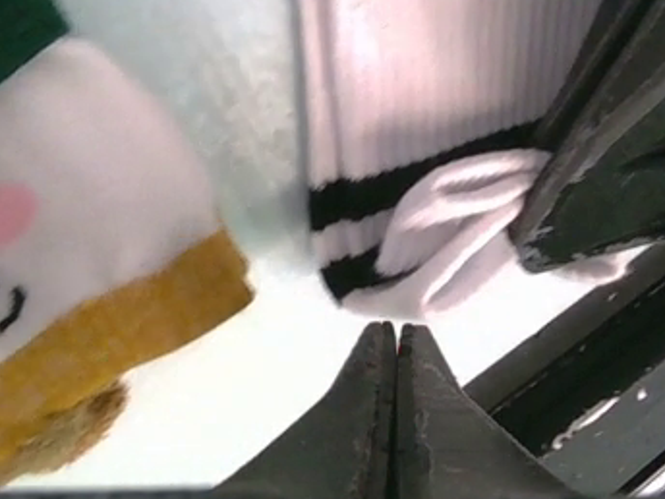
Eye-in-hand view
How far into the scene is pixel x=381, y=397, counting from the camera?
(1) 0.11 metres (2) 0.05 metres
1
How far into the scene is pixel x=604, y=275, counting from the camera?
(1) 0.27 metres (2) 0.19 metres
2
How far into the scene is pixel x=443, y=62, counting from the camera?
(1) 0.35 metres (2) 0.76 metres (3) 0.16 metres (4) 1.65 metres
3
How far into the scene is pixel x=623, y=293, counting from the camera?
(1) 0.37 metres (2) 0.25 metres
2
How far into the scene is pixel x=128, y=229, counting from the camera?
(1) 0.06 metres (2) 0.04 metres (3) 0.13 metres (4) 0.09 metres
3
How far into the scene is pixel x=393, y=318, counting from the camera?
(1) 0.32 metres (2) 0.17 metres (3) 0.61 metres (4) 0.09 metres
2
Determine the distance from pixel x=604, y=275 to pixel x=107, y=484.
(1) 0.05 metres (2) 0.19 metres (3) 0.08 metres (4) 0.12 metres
4
